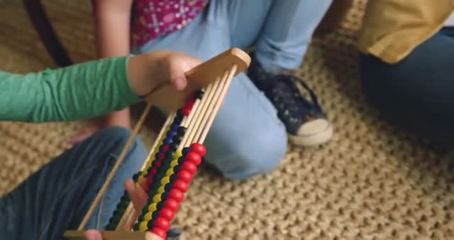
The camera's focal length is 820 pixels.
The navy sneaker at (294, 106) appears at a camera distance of 1406 mm.
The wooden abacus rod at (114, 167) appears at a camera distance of 1075 mm.
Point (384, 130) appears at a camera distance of 1412 mm.
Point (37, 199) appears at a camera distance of 1124 mm.
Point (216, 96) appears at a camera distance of 970 mm.
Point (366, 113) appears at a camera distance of 1442 mm.
